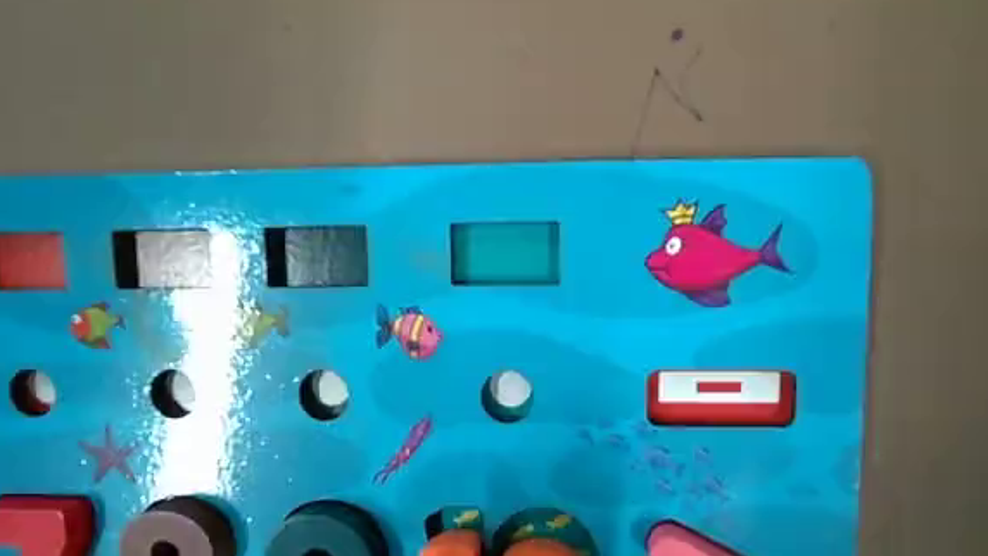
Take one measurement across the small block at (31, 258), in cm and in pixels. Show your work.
Physical size: about 1.3 cm
Endpoints: (31, 233), (31, 289)
Size in pixels = 289 - 233 = 56 px
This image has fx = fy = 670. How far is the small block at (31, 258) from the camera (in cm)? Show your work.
Depth = focal length * physical size / size in pixels = 670 * 1.3 / 56 = 15.6 cm
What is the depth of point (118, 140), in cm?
15.9
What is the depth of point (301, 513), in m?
0.16
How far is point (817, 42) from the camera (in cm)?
14.5
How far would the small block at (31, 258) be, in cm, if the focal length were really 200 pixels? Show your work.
Depth = focal length * physical size / size in pixels = 200 * 1.3 / 56 = 4.6 cm
